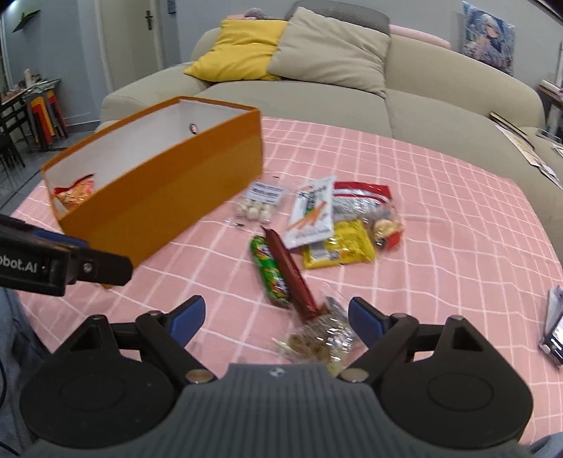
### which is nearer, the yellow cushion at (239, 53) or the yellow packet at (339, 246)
yellow packet

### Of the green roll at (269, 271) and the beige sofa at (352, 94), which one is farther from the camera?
beige sofa

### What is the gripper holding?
The gripper doesn't appear to be holding anything.

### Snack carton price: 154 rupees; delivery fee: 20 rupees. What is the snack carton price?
154 rupees

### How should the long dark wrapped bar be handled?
Grip it gently around the middle so it doesn't get crushed or snap.

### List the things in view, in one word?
Snacks

